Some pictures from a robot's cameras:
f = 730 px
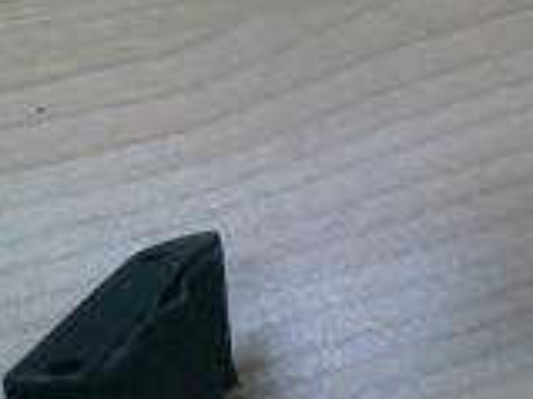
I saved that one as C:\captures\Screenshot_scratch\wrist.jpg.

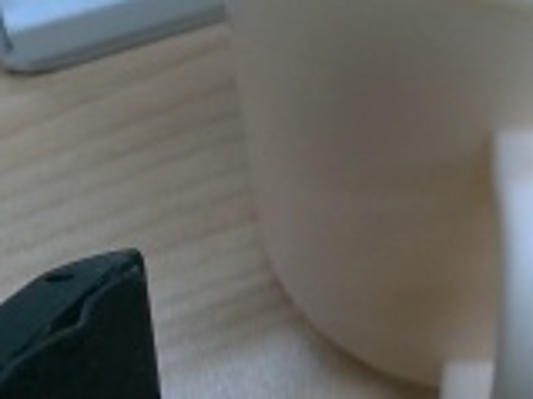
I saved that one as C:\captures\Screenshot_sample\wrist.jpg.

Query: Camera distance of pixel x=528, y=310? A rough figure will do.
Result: 2 inches
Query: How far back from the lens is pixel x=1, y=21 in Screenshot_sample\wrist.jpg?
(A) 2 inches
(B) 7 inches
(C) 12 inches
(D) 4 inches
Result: (B) 7 inches
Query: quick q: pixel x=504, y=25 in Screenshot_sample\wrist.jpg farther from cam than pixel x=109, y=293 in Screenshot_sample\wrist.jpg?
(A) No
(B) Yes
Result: (A) No
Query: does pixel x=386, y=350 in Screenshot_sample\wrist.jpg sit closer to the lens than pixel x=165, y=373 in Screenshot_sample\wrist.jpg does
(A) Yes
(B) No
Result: (A) Yes
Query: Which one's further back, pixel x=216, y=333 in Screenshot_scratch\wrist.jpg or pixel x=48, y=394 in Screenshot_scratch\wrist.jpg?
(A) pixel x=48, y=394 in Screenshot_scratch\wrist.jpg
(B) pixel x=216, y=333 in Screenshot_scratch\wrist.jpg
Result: (B) pixel x=216, y=333 in Screenshot_scratch\wrist.jpg
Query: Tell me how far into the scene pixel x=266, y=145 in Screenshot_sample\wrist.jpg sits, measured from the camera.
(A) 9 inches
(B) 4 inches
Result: (B) 4 inches
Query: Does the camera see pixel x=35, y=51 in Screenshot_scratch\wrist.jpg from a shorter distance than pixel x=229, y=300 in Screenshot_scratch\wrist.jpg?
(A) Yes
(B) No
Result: (B) No
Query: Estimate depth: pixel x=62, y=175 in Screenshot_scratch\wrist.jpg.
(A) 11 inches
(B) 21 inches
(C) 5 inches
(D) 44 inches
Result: (C) 5 inches
